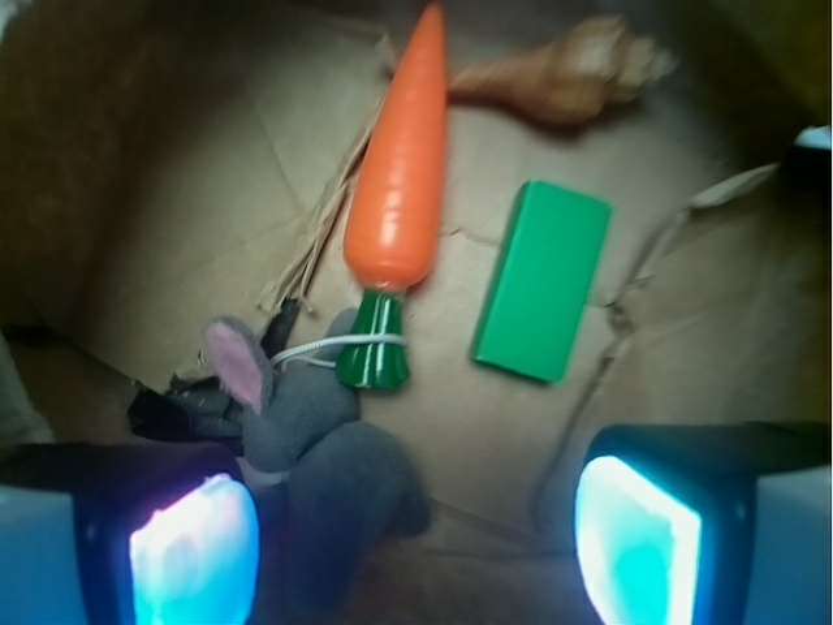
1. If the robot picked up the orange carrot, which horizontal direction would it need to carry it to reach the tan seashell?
right
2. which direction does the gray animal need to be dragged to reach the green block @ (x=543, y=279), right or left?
right
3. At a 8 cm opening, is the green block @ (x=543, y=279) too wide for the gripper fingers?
No.
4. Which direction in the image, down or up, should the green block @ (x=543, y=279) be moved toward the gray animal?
down
